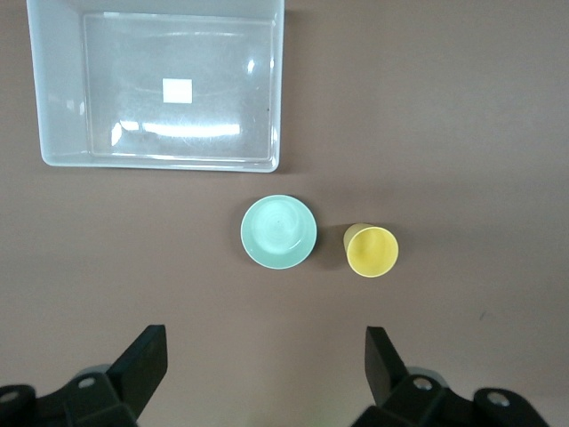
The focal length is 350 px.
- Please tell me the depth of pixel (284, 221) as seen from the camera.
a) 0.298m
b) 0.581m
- b
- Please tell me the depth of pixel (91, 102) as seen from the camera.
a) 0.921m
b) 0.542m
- b
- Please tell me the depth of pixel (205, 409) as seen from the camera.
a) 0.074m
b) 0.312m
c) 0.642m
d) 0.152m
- c
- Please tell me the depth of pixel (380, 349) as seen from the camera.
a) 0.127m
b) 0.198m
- a
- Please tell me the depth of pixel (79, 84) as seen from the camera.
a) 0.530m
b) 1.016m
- a
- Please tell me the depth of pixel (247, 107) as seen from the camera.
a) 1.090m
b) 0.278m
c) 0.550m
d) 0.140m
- c
